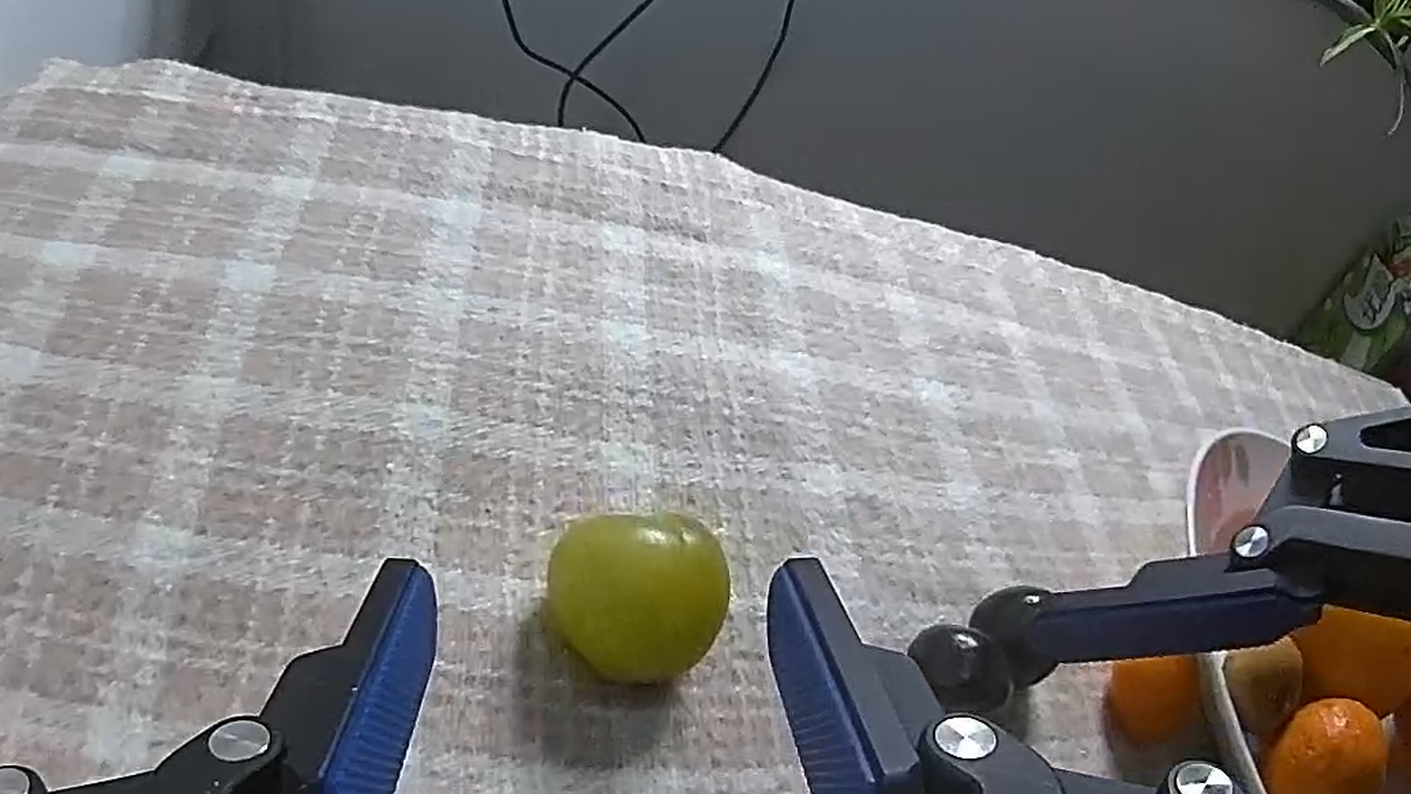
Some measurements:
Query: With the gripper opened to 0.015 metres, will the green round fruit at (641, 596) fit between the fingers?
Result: No.
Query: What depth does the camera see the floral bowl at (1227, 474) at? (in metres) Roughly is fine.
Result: It's about 0.21 metres away.
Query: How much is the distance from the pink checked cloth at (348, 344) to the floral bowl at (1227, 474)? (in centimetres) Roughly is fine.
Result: The distance is about 26 centimetres.
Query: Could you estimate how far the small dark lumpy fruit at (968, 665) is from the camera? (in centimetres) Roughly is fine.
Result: Close to 15 centimetres.
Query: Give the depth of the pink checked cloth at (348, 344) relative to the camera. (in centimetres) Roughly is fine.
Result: About 19 centimetres.
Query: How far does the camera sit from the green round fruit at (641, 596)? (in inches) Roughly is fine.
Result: 6 inches or so.
